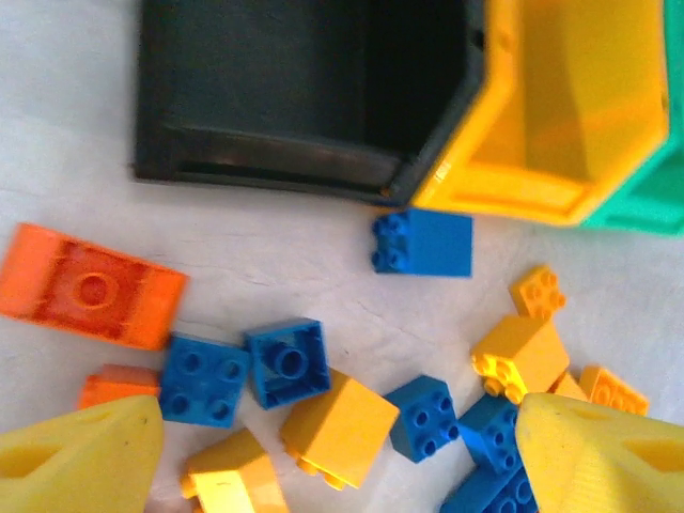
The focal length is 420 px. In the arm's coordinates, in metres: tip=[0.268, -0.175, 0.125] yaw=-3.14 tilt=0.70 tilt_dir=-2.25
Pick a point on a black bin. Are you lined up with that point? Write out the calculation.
Black bin: at (299, 108)
Spot straight below the gripper: (236, 359)
Error right in the picture ≈ 0.033 m
Error up in the picture ≈ 0.116 m
Picture right, in the arm's axes = (cos(yaw), sin(yaw)) = (cos(-3.14), sin(-3.14)) = (-1.000, -0.002)
Picture up, in the arm's axes = (-sin(yaw), cos(yaw)) = (0.002, -1.000)
Move = error right · picture right + error up · picture up = 0.033 · (-1.000, -0.002) + 0.116 · (0.002, -1.000) = (-0.033, -0.116) m
New position = tip + move = (0.268, -0.175) + (-0.033, -0.116) = (0.235, -0.291) m
Length of the move = √((-0.033)² + (-0.116)²) = 0.121 m
Lined up (within 0.02 m)? 0.121 ≥ 0.02, so no
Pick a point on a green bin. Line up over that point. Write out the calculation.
Green bin: at (646, 204)
Spot straight below the gripper: (236, 359)
Error right in the picture ≈ 0.247 m
Error up in the picture ≈ 0.080 m
Picture right, in the arm's axes = (cos(yaw), sin(yaw)) = (cos(-3.14), sin(-3.14)) = (-1.000, -0.002)
Picture up, in the arm's axes = (-sin(yaw), cos(yaw)) = (0.002, -1.000)
Move = error right · picture right + error up · picture up = 0.247 · (-1.000, -0.002) + 0.080 · (0.002, -1.000) = (-0.247, -0.080) m
New position = tip + move = (0.268, -0.175) + (-0.247, -0.080) = (0.021, -0.255) m
Length of the move = √((-0.247)² + (-0.080)²) = 0.260 m
Lined up before moving (within 0.02 m)? 0.260 ≥ 0.02, so no
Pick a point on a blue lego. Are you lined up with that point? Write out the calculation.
Blue lego: at (486, 428)
Spot straight below the gripper: (236, 359)
Error right in the picture ≈ 0.140 m
Error up in the picture ≈ -0.049 m
Picture right, in the arm's axes = (cos(yaw), sin(yaw)) = (cos(-3.14), sin(-3.14)) = (-1.000, -0.002)
Picture up, in the arm's axes = (-sin(yaw), cos(yaw)) = (0.002, -1.000)
Move = error right · picture right + error up · picture up = 0.140 · (-1.000, -0.002) + (-0.049) · (0.002, -1.000) = (-0.140, 0.049) m
New position = tip + move = (0.268, -0.175) + (-0.140, 0.049) = (0.128, -0.126) m
Length of the move = √((-0.140)² + 0.049²) = 0.148 m
Lined up (within 0.02 m)? 0.148 ≥ 0.02, so no
